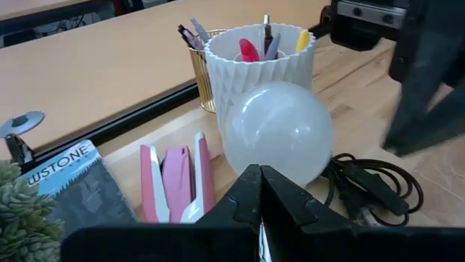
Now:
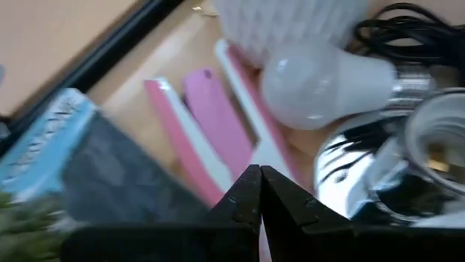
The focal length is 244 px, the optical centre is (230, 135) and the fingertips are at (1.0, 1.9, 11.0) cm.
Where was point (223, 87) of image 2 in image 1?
[189, 162]
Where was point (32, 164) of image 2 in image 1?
[37, 185]
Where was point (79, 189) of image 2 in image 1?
[64, 209]
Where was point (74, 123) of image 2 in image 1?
[79, 163]
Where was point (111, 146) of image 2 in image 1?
[100, 184]
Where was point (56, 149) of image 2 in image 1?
[58, 178]
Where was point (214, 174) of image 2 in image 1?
[160, 214]
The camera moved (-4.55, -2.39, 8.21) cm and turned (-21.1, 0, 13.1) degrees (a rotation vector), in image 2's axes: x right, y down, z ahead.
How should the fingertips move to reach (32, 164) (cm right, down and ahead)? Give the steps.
Same point in image 1: (37, 185)
Lens distortion: small
Without the rotation = (37, 185) rotated by (21.1, 0, -13.1) degrees = (50, 136)
Parallax in y = 136 - 164 = -28 px
Pixels from centre = 136 - 135 = 1 px
Depth = (focal length × move down - pixels from centre × move ahead) / parallax = (244 × (-2.39) - 1 × 8.21) / (-28) = (-583.16 - 8.21) / (-28) = -591.37 / (-28) = 21.1 cm
Right of the camera ≈ -17.4 cm
Down from the camera ≈ 2.6 cm
From the fingertips = (right, down, depth) - fingertips = (-17.4, 2.6, 21.1) - (1.0, 1.9, 11.0) = (-18.4, 0.7, 10.1) cm
Would the fingertips close on that exact spot? no
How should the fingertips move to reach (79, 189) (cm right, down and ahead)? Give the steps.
Same point in image 1: (64, 209)
Lens distortion: small
Without the rotation = (64, 209) rotated by (21.1, 0, -13.1) degrees = (85, 151)
Parallax in y = 151 - 189 = -38 px
Pixels from centre = 151 - 135 = 16 px
Depth = (focal length × move down - pixels from centre × move ahead) / parallax = (244 × (-2.39) - 16 × 8.21) / (-38) = (-583.16 - 131.36) / (-38) = -714.52 / (-38) = 18.8 cm
Right of the camera ≈ -11.8 cm
Down from the camera ≈ 4.1 cm
From the fingertips = (right, down, depth) - fingertips = (-11.8, 4.1, 18.8) - (1.0, 1.9, 11.0) = (-12.8, 2.2, 7.8) cm
Would the fingertips close on that exact spot? no
